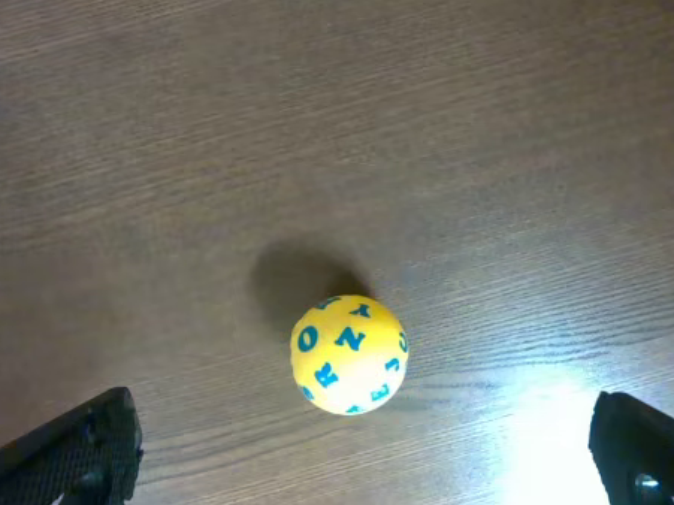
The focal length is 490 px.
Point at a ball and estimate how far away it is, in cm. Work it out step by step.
Pixel: (350, 354)
Edges: (349, 295), (349, 414)
Size in pixels = 414 - 295 = 119 px
Real size ≈ 6.2 cm
Depth = focal length × real size / size in pixels = 490 × 6.2 / 119 = 25.5 cm
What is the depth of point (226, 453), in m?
0.312
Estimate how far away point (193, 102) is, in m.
0.283
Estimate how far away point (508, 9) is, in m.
0.291
